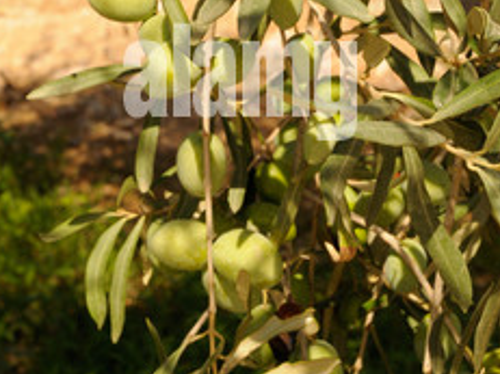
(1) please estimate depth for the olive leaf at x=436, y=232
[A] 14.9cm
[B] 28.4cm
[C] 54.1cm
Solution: [C] 54.1cm
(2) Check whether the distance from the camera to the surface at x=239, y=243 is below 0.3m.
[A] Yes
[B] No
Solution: [B] No
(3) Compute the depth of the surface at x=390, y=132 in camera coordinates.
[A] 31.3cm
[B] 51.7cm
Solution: [B] 51.7cm
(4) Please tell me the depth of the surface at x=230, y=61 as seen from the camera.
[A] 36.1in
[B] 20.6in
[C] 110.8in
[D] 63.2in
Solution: [B] 20.6in
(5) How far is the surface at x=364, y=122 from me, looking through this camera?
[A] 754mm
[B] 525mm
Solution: [B] 525mm
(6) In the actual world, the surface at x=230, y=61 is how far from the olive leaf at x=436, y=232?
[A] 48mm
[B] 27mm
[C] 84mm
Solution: [C] 84mm
